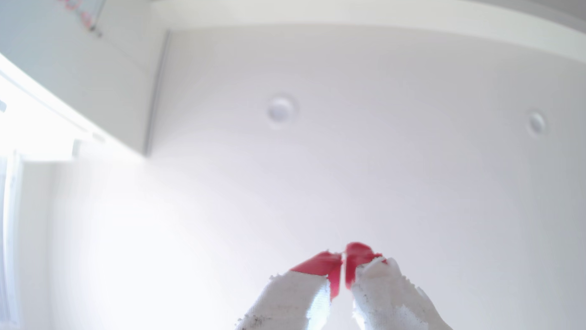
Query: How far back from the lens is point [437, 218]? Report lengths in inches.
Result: about 23.7in
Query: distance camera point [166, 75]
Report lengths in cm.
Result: about 68.1cm
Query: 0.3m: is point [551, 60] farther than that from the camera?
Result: yes
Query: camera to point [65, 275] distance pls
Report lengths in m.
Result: about 0.662m
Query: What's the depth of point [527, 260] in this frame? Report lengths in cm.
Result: about 57.3cm
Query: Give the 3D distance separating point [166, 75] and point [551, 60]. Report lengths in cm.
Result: about 77.4cm
